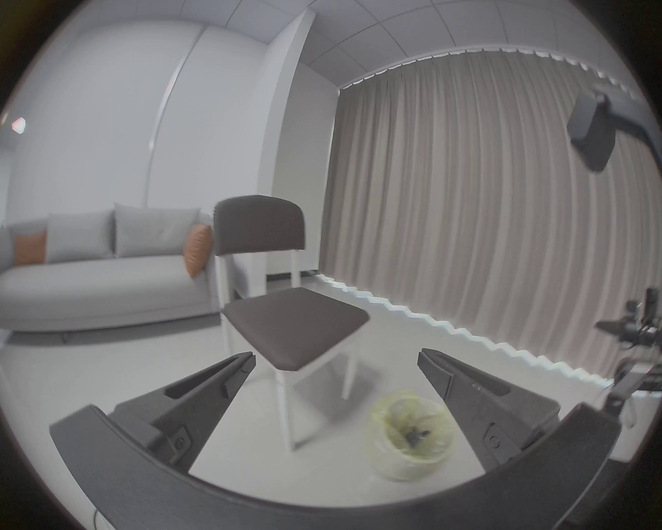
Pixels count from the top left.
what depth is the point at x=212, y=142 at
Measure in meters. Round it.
1.24m
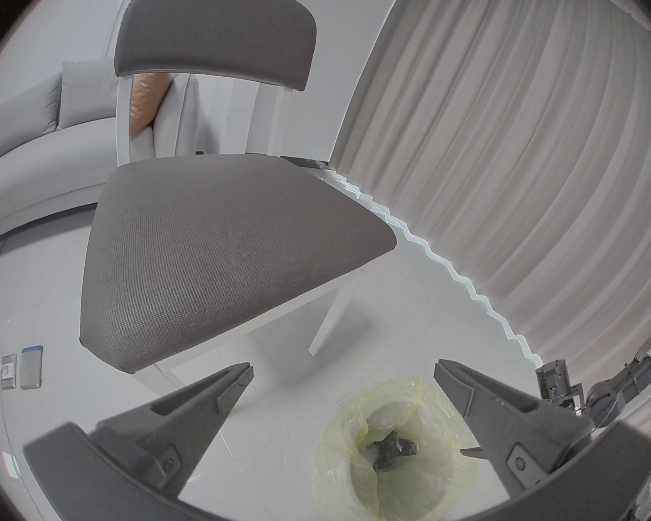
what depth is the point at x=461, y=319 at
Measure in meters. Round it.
0.90m
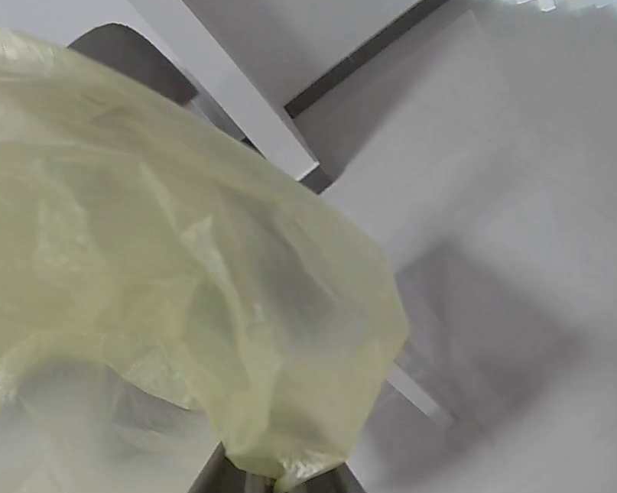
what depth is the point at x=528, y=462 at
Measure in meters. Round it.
0.53m
